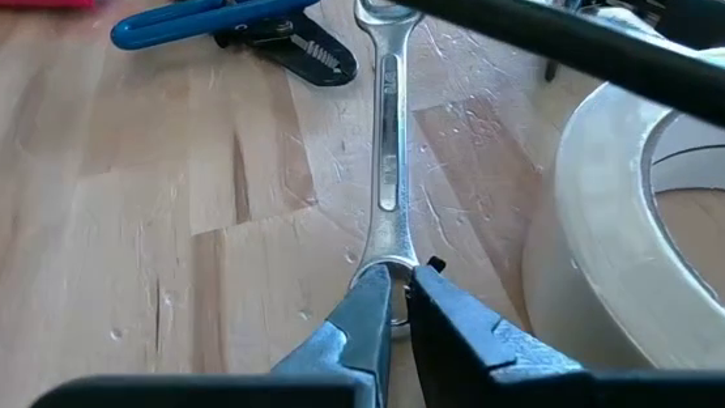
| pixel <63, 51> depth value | 17.6 centimetres |
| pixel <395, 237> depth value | 10.6 centimetres |
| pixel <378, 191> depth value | 11.7 centimetres |
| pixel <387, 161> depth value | 12.2 centimetres |
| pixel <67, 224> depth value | 12.2 centimetres |
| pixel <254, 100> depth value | 15.0 centimetres |
